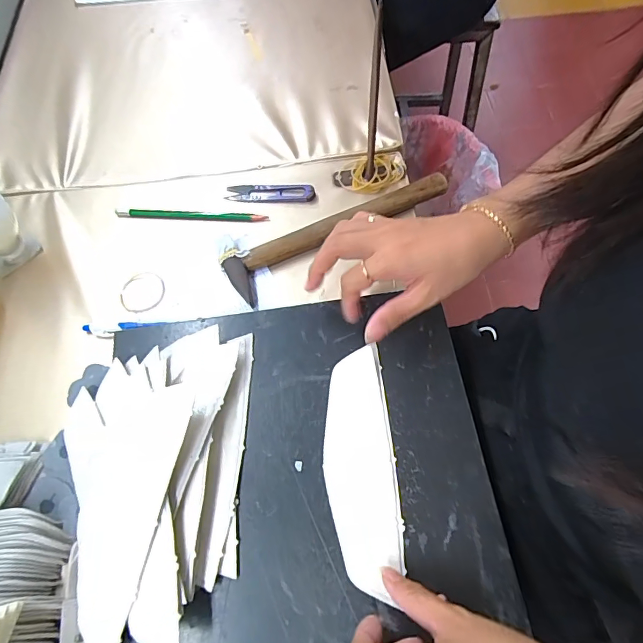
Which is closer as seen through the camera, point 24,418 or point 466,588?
point 466,588

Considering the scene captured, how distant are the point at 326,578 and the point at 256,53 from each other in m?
0.621

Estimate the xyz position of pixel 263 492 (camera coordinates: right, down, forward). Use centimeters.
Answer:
(-4.5, 13.4, 32.9)

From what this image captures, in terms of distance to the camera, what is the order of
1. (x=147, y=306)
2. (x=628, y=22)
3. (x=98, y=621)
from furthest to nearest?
(x=628, y=22) → (x=147, y=306) → (x=98, y=621)

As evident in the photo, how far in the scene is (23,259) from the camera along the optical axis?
454mm

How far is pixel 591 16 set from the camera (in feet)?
5.148

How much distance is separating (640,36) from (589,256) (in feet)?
6.449

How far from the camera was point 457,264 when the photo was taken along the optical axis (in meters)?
0.314

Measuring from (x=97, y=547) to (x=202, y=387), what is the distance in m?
0.136

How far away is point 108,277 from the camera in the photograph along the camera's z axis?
43.4 cm

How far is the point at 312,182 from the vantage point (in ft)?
1.563

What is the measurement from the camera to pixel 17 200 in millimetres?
487

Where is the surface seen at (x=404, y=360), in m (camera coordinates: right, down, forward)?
(0.072, 0.034, 0.368)

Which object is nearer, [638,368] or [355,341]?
[638,368]

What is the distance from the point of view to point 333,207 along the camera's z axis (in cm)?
46.6

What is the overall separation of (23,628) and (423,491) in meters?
0.302

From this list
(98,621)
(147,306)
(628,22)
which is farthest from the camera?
(628,22)

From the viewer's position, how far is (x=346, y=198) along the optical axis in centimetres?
46.8

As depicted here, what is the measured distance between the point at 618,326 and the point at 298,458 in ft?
0.780

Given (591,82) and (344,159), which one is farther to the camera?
(591,82)

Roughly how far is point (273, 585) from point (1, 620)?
172 mm

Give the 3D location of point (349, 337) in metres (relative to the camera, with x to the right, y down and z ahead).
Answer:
(0.025, 0.014, 0.378)

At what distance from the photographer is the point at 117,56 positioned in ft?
2.002
